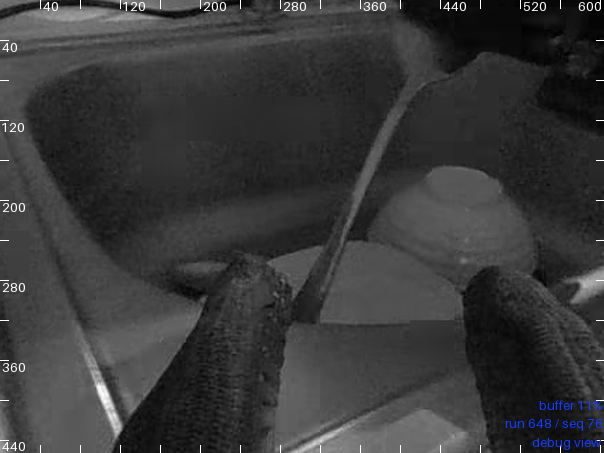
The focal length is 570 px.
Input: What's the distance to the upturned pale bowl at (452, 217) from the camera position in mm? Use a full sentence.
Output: The upturned pale bowl at (452, 217) has a depth from the camera of 473mm.
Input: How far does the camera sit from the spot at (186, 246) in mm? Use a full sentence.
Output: From the lens, the spot at (186, 246) is about 474mm away.
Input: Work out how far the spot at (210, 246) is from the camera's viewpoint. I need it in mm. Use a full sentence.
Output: The scene depth at the spot at (210, 246) is 484mm.
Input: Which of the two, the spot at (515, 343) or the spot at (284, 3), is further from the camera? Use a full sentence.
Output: Ranking the spot at (515, 343) and the spot at (284, 3) by depth, the farther comes out as the spot at (284, 3).
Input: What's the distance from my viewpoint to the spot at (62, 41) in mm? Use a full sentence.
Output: The distance from the camera to the spot at (62, 41) is 412mm.
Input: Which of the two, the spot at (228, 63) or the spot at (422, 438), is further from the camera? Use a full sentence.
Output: Of the spot at (228, 63) and the spot at (422, 438), the one farther from the camera is the spot at (228, 63).
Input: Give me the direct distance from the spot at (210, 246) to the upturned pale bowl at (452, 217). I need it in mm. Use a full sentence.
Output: Measured point to point, the spot at (210, 246) and the upturned pale bowl at (452, 217) are 207mm apart.
